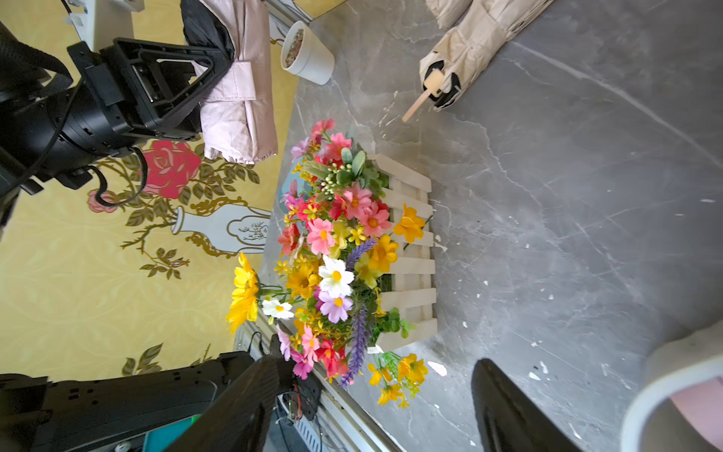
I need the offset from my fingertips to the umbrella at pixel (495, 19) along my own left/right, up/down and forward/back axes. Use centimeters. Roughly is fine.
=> Right 14 centimetres, up 15 centimetres, forward 29 centimetres.
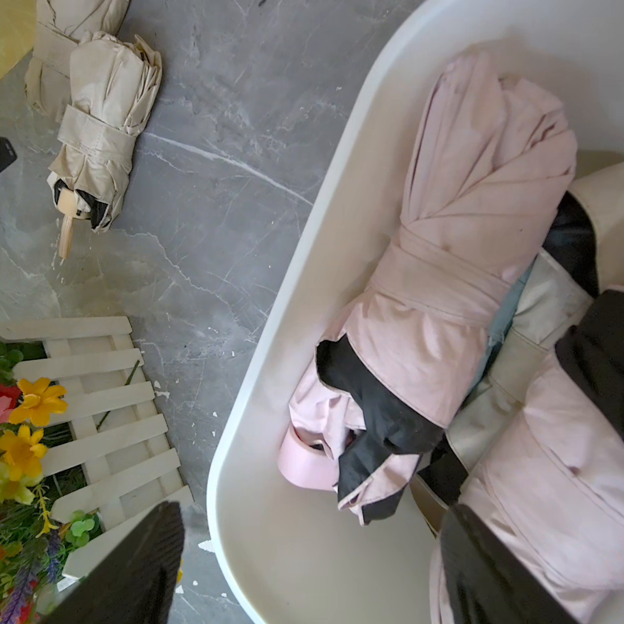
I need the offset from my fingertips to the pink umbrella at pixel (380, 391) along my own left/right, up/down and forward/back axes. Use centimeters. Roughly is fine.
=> Right 3 centimetres, up 0 centimetres, forward 5 centimetres.
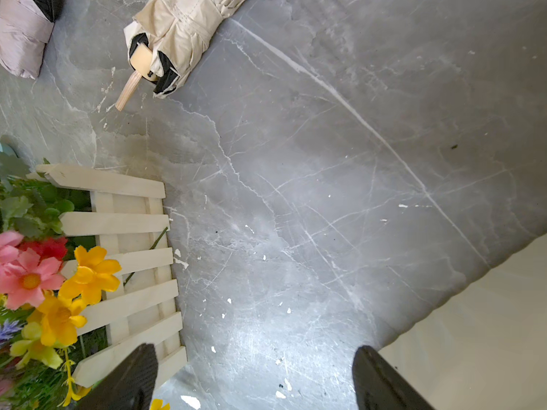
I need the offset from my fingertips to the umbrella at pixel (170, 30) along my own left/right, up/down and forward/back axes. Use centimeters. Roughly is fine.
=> Left 8 centimetres, up 13 centimetres, forward 22 centimetres.
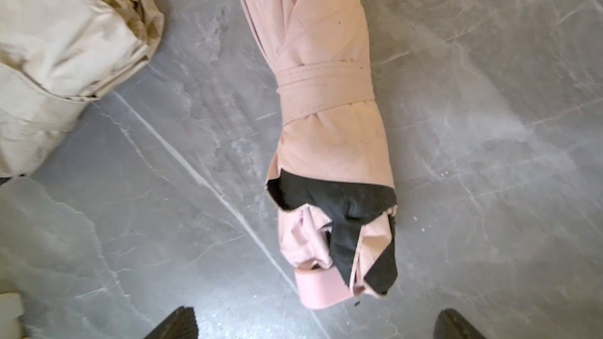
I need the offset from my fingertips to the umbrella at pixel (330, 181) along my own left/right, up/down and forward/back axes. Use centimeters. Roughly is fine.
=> Right 1 centimetre, up 2 centimetres, forward 6 centimetres.
